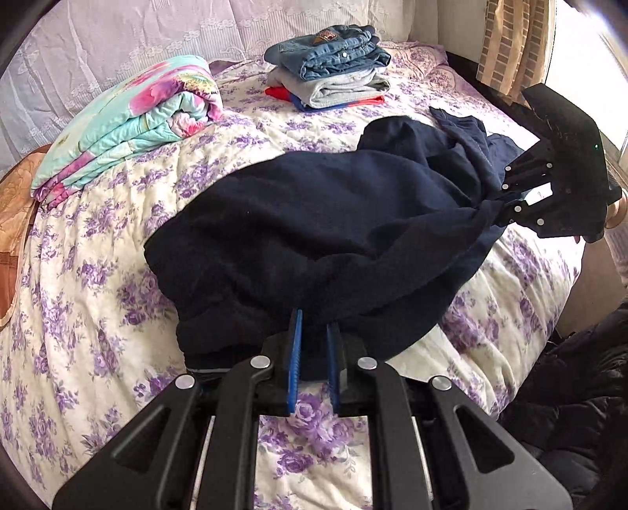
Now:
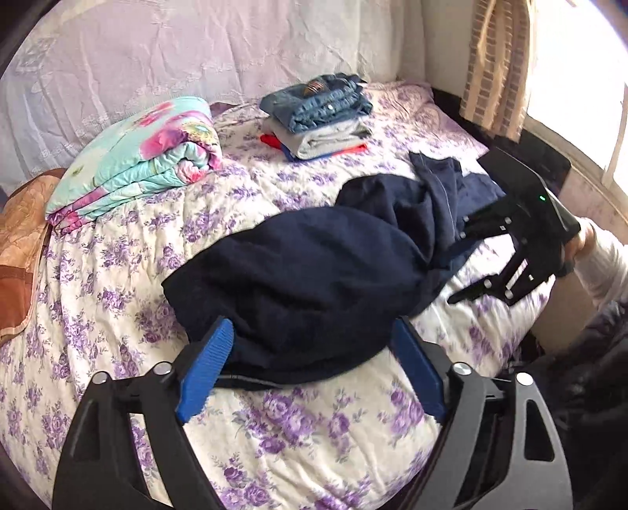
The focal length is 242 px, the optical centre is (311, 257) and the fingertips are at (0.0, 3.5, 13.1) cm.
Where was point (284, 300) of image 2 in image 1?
[302, 247]
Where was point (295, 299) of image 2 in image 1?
[316, 244]
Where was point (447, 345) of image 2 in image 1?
[499, 320]
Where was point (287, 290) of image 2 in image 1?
[305, 232]
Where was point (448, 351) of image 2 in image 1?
[500, 327]
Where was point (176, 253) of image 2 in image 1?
[167, 211]
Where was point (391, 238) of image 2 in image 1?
[428, 178]
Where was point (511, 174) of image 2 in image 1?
[566, 109]
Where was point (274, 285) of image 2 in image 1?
[288, 224]
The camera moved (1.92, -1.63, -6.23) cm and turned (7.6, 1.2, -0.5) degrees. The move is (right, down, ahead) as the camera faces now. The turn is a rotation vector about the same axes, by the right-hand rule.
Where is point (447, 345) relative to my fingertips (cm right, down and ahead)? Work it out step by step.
Same point in image 1: (499, 320)
Lens distortion: too large to triangulate
Depth by eye ≈ 22.7 cm
Right of the camera ≈ 15.2 cm
Down from the camera ≈ 9.8 cm
From the fingertips = (right, down, depth) − fingertips = (15.2, 9.8, 22.7) − (0.0, 3.5, 13.1) = (15.2, 6.3, 9.6) cm
Is that point where the fingertips would close? no
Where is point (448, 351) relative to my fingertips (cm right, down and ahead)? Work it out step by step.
Same point in image 1: (500, 327)
Lens distortion: too large to triangulate
Depth by eye ≈ 22.2 cm
Right of the camera ≈ 15.0 cm
Down from the camera ≈ 10.3 cm
From the fingertips = (right, down, depth) − fingertips = (15.0, 10.3, 22.2) − (0.0, 3.5, 13.1) = (15.0, 6.8, 9.1) cm
Is that point where the fingertips would close? no
